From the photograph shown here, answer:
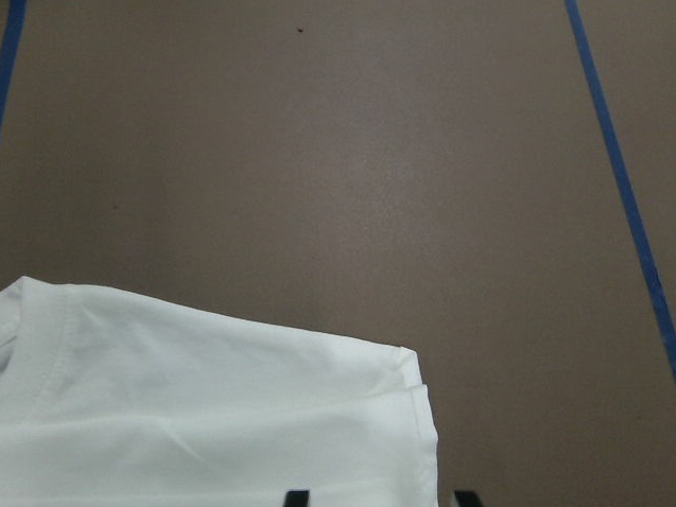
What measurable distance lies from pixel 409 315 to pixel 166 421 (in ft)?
0.456

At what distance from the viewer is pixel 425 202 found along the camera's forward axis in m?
0.307

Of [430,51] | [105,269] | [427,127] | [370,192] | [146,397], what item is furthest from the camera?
[430,51]

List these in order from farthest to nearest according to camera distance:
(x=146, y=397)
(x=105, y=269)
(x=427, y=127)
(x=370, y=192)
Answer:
1. (x=427, y=127)
2. (x=370, y=192)
3. (x=105, y=269)
4. (x=146, y=397)

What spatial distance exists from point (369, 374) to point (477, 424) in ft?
0.207

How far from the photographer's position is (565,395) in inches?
10.78

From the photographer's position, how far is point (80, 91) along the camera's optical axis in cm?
30.5

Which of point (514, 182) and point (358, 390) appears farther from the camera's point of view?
point (514, 182)

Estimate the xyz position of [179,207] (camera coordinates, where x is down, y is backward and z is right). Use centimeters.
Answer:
(-2.7, -28.5, -9.2)

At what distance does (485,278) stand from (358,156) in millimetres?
110

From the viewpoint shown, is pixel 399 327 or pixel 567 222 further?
pixel 567 222

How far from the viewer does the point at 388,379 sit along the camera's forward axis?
0.862 ft

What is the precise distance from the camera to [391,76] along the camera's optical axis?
1.114 ft

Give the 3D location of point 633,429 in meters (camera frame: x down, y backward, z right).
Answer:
(0.098, -0.272, 0.164)

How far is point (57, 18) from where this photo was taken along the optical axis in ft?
1.057

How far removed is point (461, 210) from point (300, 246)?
0.341 ft

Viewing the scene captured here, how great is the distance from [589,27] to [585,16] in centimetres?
1.1

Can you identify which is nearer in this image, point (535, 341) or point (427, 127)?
point (535, 341)

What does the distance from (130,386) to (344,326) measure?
0.114 meters

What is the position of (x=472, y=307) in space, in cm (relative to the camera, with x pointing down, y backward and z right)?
(3.1, -28.6, 7.8)

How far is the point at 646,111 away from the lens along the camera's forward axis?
1.173ft

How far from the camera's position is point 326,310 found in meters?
0.274

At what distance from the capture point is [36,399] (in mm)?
239
